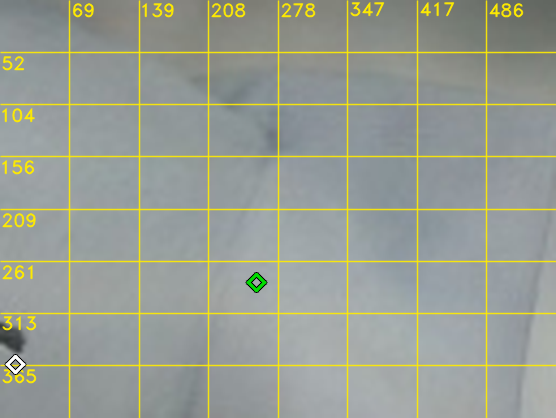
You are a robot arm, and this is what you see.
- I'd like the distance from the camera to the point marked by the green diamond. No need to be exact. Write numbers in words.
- nineteen centimetres
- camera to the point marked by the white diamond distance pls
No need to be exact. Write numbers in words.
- eighteen centimetres
